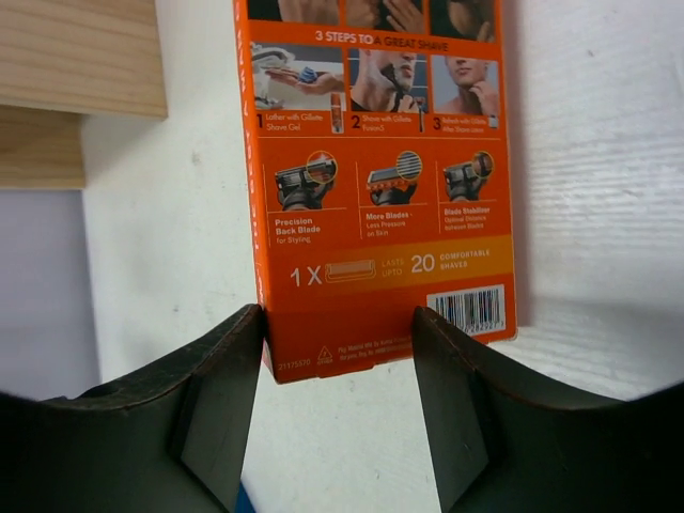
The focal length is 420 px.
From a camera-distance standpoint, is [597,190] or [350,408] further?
[350,408]

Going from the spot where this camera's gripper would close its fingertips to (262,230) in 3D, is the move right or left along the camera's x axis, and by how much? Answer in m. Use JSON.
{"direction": "left", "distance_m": 0.022}

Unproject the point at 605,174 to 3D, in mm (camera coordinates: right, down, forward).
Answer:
(95, -29, 148)

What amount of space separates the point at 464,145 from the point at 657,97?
6.2cm

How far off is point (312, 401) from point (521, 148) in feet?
0.690

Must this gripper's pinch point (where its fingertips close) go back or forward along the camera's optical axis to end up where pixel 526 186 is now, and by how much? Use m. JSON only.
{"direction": "forward", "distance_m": 0.020}

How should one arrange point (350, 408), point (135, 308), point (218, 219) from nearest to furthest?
1. point (350, 408)
2. point (218, 219)
3. point (135, 308)

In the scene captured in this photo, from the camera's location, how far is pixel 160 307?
0.499 meters

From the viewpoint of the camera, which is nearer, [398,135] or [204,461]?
[204,461]

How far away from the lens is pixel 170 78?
417 mm

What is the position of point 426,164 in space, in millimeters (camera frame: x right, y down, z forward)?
(31, -32, 149)

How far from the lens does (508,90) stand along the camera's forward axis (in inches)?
6.74

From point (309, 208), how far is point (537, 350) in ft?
0.368

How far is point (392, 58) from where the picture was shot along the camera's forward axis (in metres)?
0.144

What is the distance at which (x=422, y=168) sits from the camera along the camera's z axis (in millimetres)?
149

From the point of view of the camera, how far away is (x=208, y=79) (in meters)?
0.358

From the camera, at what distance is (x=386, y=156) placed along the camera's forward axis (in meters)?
0.145

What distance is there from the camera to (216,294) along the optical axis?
15.21 inches

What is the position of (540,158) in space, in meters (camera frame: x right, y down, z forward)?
(0.079, -0.038, 0.165)

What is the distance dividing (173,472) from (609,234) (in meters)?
0.154

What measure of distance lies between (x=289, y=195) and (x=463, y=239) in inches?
2.60

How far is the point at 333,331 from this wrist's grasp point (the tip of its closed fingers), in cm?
1.1

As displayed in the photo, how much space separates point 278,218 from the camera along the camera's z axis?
5.30 inches

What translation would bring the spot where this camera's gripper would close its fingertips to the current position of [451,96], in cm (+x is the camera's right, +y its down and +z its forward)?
(4.3, -7.6, 0.2)

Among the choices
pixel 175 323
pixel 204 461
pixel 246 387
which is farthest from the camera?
pixel 175 323

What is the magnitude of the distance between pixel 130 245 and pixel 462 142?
526 millimetres

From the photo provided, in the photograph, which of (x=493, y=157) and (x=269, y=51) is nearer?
(x=269, y=51)
